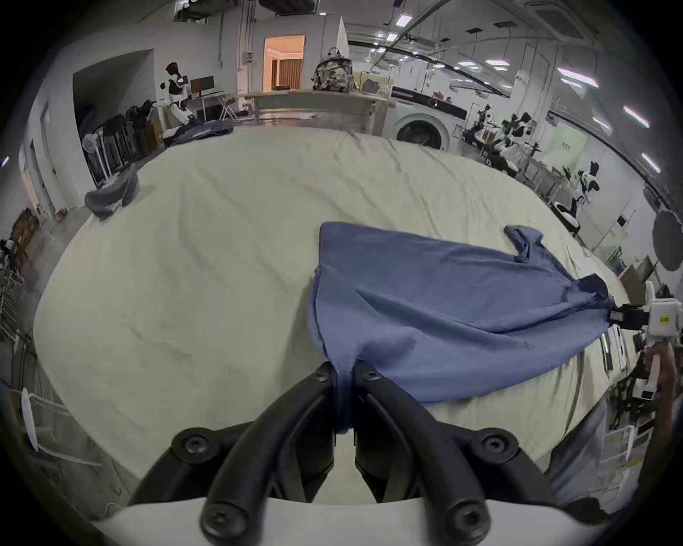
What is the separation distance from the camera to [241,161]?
0.441 m

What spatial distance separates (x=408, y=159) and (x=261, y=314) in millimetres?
652

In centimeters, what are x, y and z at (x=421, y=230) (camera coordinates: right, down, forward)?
(14.6, -8.0, 34.9)

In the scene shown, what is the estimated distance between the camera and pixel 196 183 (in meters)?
0.361

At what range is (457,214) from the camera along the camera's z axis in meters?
0.408

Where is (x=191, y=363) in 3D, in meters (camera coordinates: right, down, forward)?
(-0.161, 0.097, 0.164)

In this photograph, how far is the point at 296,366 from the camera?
188mm

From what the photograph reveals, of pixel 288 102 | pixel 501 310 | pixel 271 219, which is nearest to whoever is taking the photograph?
pixel 501 310

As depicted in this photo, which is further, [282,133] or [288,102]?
[288,102]

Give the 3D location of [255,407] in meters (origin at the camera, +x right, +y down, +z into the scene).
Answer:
(-0.083, 0.129, 0.155)

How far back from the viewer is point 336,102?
3.073ft

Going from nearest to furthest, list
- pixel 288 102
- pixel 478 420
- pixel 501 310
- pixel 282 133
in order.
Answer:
pixel 478 420, pixel 501 310, pixel 282 133, pixel 288 102

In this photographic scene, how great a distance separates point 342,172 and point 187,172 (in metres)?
0.419

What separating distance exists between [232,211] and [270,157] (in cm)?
25.8

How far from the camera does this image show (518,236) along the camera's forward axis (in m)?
0.382

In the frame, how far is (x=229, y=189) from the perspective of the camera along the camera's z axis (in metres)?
0.353

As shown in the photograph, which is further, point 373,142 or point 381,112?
point 381,112

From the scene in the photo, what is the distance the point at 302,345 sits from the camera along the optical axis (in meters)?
0.203

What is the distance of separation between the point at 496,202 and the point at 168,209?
0.888 m

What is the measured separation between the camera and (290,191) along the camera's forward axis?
368 millimetres

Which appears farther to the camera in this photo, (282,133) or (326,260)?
(282,133)

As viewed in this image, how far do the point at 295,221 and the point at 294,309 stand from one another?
6.18 inches

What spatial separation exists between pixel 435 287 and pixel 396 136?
1422 mm
